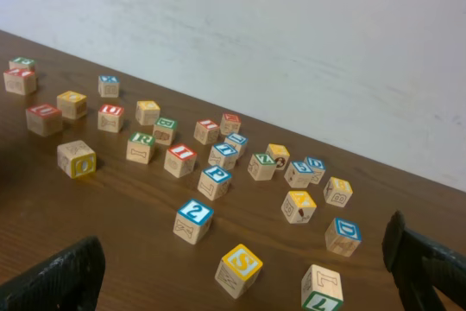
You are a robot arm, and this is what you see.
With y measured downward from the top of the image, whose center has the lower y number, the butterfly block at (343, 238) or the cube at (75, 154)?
The cube.

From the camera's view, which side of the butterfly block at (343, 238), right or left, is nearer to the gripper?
Left.

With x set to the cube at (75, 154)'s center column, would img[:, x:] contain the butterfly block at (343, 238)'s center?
Yes.

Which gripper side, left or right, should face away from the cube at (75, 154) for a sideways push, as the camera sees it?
Right.

